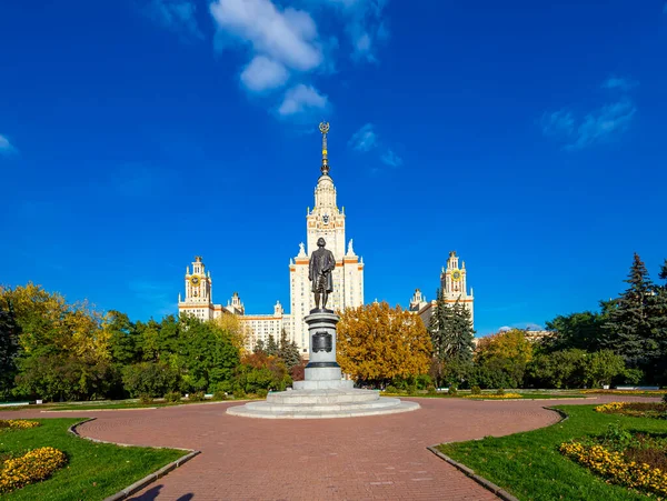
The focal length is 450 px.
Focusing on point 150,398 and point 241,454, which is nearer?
point 241,454

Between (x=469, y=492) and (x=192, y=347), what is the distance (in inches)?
1313

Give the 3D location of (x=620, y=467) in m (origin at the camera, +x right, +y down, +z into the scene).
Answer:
(4.83, 3.64, 7.61)

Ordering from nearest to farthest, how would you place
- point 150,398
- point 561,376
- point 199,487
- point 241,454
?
1. point 199,487
2. point 241,454
3. point 150,398
4. point 561,376

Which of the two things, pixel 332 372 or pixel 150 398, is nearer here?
pixel 332 372

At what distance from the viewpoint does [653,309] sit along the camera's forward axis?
4041cm

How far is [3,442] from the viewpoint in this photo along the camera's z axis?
40.8ft

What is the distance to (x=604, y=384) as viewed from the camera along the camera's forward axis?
36344 mm

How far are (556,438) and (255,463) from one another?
7122mm

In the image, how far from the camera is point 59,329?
124 ft

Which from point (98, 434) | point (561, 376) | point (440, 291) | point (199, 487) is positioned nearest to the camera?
point (199, 487)

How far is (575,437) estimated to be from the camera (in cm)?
1095

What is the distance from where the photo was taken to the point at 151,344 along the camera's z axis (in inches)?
1537

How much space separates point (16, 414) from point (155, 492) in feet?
69.1

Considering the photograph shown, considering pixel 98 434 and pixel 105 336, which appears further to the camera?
pixel 105 336

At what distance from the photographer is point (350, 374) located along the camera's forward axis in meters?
41.5

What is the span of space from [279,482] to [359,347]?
107ft

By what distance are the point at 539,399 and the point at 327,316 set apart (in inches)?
504

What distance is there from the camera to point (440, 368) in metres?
47.1

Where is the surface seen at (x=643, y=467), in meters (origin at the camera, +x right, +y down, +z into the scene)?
(5.03, 3.52, 7.36)

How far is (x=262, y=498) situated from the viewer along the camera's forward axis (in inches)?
275

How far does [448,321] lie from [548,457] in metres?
49.7

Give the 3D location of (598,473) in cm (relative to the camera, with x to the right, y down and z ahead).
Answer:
(455, 384, 778)
